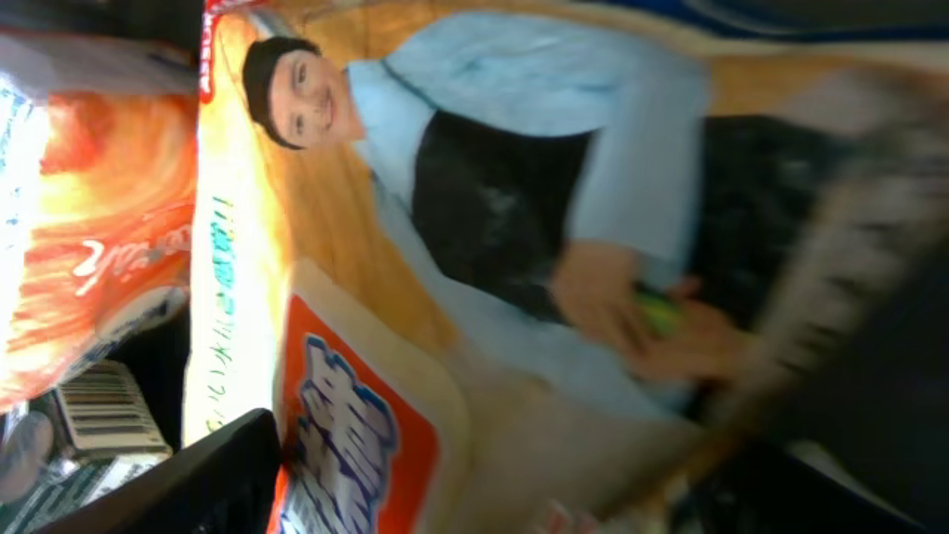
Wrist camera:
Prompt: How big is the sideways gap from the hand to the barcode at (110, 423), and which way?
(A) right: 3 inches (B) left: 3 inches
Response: B

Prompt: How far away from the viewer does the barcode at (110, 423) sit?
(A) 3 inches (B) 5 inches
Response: B

